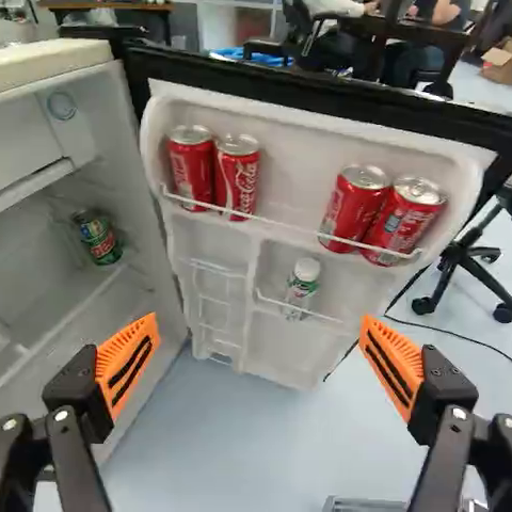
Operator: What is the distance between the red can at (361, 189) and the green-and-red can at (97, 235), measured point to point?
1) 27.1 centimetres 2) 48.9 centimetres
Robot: 2
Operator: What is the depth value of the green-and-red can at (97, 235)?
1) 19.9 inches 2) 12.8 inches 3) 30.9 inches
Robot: 1
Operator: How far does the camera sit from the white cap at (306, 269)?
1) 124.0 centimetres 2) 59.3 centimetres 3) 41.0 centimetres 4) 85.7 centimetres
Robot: 3
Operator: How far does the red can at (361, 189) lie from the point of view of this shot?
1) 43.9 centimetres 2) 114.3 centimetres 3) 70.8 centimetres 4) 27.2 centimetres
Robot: 4
